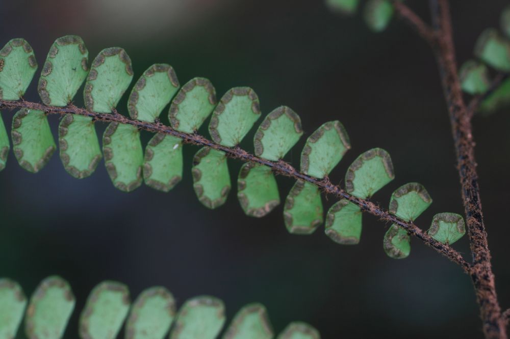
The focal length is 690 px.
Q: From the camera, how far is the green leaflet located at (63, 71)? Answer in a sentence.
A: The distance from the camera to the green leaflet located at (63, 71) comes out to 12.2 cm.
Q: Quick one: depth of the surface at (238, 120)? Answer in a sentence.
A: The camera sees the surface at (238, 120) at a depth of 12.4 cm.
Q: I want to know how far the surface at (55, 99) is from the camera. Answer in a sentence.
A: The range from the camera to the surface at (55, 99) is 12.2 cm.
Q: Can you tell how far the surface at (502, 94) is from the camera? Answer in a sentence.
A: The camera sees the surface at (502, 94) at a depth of 14.4 cm.
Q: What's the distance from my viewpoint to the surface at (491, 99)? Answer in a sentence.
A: The distance between the lens and the surface at (491, 99) is 14.5 cm.
